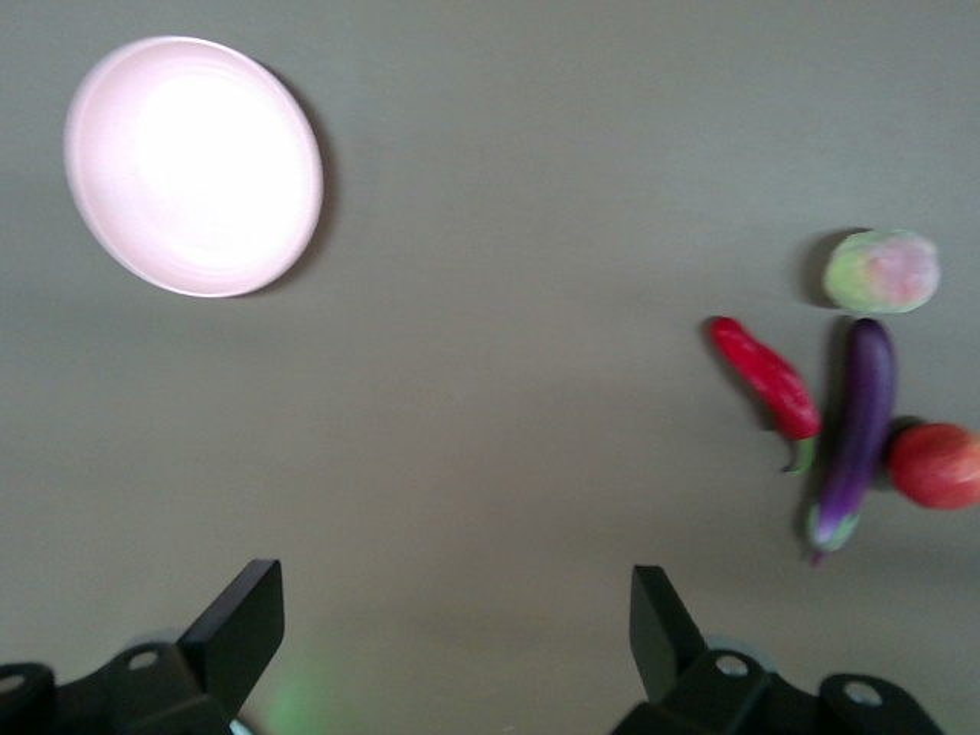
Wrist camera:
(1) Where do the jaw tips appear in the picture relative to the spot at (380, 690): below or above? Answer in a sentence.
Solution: In the picture, the jaw tips are above the spot at (380, 690).
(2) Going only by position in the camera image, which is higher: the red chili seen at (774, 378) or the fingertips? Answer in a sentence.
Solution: In the camera image, the red chili seen at (774, 378) appears higher than the fingertips.
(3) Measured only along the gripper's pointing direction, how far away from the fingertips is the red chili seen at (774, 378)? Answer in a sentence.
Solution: Along the tool axis, the red chili seen at (774, 378) sits beyond the tool tip by 34.8 cm.
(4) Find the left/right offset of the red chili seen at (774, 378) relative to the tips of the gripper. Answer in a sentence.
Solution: The lateral offset of the red chili seen at (774, 378) from the gripper fingertips is 25.0 cm right.
